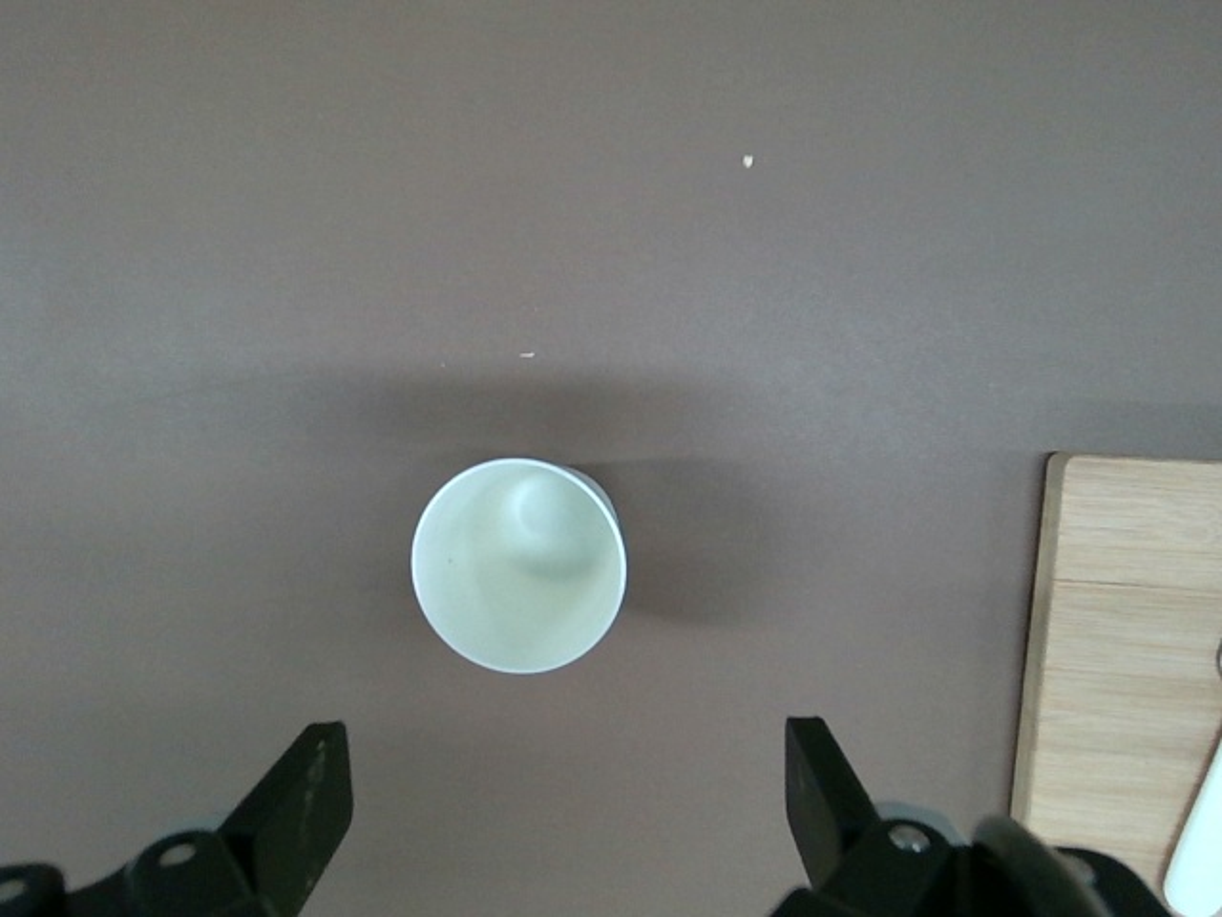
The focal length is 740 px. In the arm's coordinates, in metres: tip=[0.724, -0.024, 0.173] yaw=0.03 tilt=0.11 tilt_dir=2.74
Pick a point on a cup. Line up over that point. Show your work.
Cup: pixel (520, 558)
Spot straight below the gripper: (611, 611)
Gap right in the picture ≈ -0.049 m
Gap up in the picture ≈ 0.004 m
Picture right, in the arm's axes = (cos(yaw), sin(yaw)) = (cos(0.03), sin(0.03)) = (1.000, 0.030)
Picture up, in the arm's axes = (-sin(yaw), cos(yaw)) = (-0.030, 1.000)
Move = gap right × picture right + gap up × picture up = -0.049 × (1.000, 0.030) + 0.004 × (-0.030, 1.000) = (-0.049, 0.003) m
Goal = tip + move = (0.724, -0.024) + (-0.049, 0.003) = (0.675, -0.021) m
Distance to move = √((-0.049)² + 0.003²) = 0.049 m
Lined up to begin with (within 0.02 m)? 0.049 ≥ 0.02, so no
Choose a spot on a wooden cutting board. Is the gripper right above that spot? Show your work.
Wooden cutting board: pixel (1121, 682)
Spot straight below the gripper: (611, 611)
Gap right in the picture ≈ 0.207 m
Gap up in the picture ≈ -0.045 m
Picture right, in the arm's axes = (cos(yaw), sin(yaw)) = (cos(0.03), sin(0.03)) = (1.000, 0.030)
Picture up, in the arm's axes = (-sin(yaw), cos(yaw)) = (-0.030, 1.000)
Move = gap right × picture right + gap up × picture up = 0.207 × (1.000, 0.030) + (-0.045) × (-0.030, 1.000) = (0.208, -0.039) m
Goal = tip + move = (0.724, -0.024) + (0.208, -0.039) = (0.932, -0.063) m
Distance to move = √(0.208² + (-0.039)²) = 0.212 m
Lined up (within 0.02 m)? 0.212 ≥ 0.02, so no
